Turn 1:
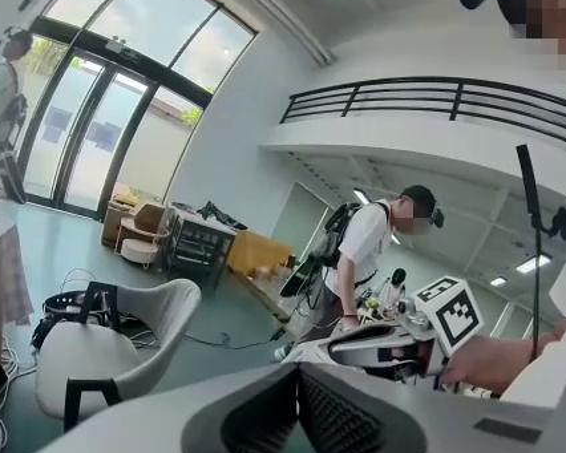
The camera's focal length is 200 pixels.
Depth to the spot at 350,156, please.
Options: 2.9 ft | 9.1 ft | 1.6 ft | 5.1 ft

9.1 ft

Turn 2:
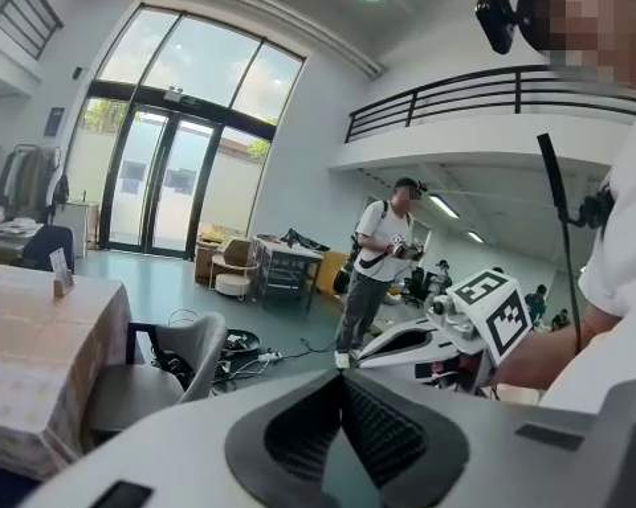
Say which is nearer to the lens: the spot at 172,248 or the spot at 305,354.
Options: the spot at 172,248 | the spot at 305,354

the spot at 305,354

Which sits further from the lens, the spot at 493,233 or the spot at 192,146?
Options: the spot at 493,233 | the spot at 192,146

the spot at 493,233

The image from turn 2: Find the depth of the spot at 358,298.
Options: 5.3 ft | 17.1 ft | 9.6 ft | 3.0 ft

5.3 ft

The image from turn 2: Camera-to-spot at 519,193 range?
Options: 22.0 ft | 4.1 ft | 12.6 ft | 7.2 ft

7.2 ft

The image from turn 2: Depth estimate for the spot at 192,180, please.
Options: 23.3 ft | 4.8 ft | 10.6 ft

10.6 ft

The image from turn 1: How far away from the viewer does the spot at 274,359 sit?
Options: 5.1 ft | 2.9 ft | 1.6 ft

5.1 ft

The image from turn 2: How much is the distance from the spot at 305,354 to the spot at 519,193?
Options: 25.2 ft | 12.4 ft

12.4 ft

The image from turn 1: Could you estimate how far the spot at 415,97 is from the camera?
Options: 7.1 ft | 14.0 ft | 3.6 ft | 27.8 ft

7.1 ft

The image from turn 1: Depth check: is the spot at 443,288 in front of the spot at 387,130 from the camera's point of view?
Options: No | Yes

Yes

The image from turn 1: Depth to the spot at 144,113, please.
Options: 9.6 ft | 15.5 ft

9.6 ft

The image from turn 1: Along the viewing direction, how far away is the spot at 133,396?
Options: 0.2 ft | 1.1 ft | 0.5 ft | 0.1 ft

1.1 ft

